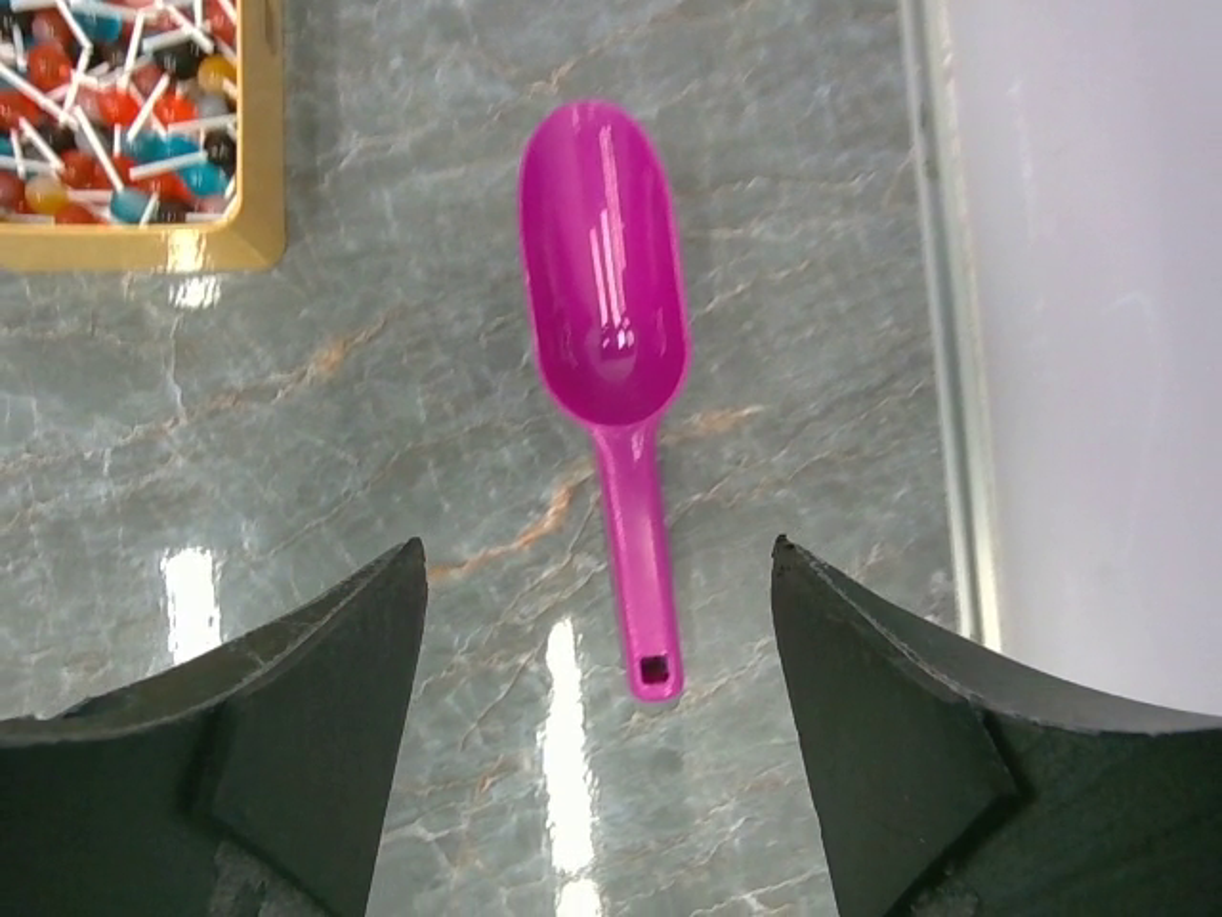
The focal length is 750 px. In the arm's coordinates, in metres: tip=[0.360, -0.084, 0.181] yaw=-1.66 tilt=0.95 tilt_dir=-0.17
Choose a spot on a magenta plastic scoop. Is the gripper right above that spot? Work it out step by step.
Magenta plastic scoop: pixel (600, 243)
Where the gripper would land: (557, 542)
Offset right in the picture ≈ 0.015 m
Offset up in the picture ≈ 0.115 m
Picture right, in the arm's axes = (cos(yaw), sin(yaw)) = (cos(-1.66), sin(-1.66)) = (-0.089, -0.996)
Picture up, in the arm's axes = (-sin(yaw), cos(yaw)) = (0.996, -0.089)
Move = offset right · picture right + offset up · picture up = 0.015 · (-0.089, -0.996) + 0.115 · (0.996, -0.089) = (0.113, -0.025) m
New position = tip + move = (0.360, -0.084) + (0.113, -0.025) = (0.473, -0.109) m
Distance to move = √(0.113² + (-0.025)²) = 0.116 m
Lined up (within 0.02 m)? 0.116 ≥ 0.02, so no
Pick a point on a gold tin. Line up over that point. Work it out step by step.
Gold tin: pixel (243, 239)
Where the gripper would land: (557, 542)
Offset right in the picture ≈ -0.118 m
Offset up in the picture ≈ 0.113 m
Picture right, in the arm's axes = (cos(yaw), sin(yaw)) = (cos(-1.66), sin(-1.66)) = (-0.089, -0.996)
Picture up, in the arm's axes = (-sin(yaw), cos(yaw)) = (0.996, -0.089)
Move = offset right · picture right + offset up · picture up = -0.118 · (-0.089, -0.996) + 0.113 · (0.996, -0.089) = (0.123, 0.107) m
New position = tip + move = (0.360, -0.084) + (0.123, 0.107) = (0.483, 0.023) m
Distance to move = √(0.123² + 0.107²) = 0.163 m
Lined up before the move (within 0.02 m)? 0.163 ≥ 0.02, so no
